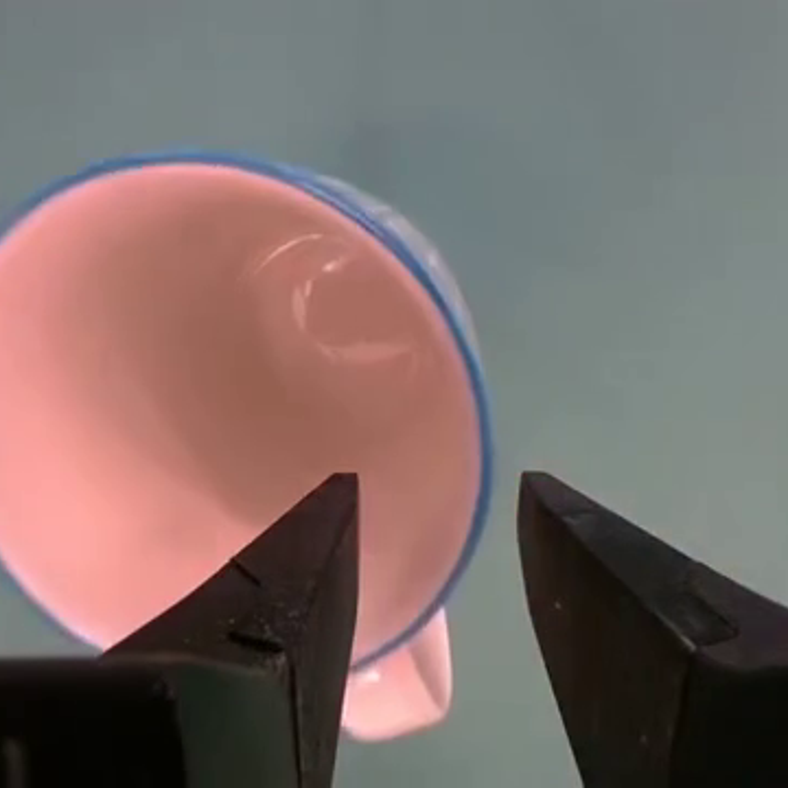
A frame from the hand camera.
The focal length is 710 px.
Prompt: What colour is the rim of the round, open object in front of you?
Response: The rim is blue.

Prompt: How far is the white mug at pixel (206, 395) beyond where the jaws currently end, along the gripper axis (metres)? Reply in plain English.
Response: 0.041m more.

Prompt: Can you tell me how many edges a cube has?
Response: A cube has twelve edges.

Prompt: Follow the gripper's pointing line: does it get within 0.02m of the white mug at pixel (206, 395)? Return a boolean.
Response: false

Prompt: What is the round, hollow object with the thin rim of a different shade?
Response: It is a cup with a handle, like a mug.

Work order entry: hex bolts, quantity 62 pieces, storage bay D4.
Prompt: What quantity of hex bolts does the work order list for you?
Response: 62 pieces

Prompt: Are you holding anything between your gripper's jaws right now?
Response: No, nothing is held.

